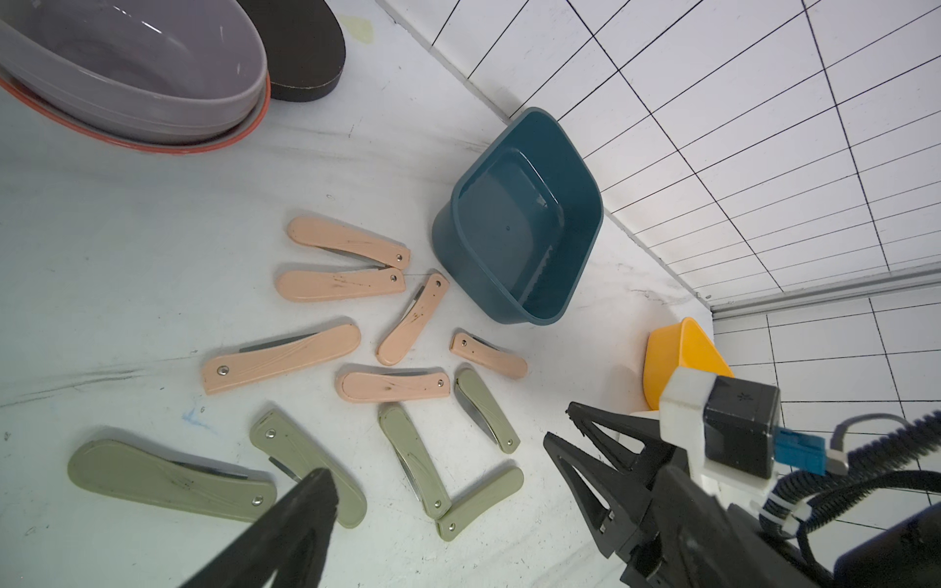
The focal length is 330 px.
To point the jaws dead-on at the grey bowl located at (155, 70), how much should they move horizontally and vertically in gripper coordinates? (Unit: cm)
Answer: left by 20.7 cm / up by 11.2 cm
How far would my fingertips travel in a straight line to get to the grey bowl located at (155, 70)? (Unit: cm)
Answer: approx. 29.6 cm
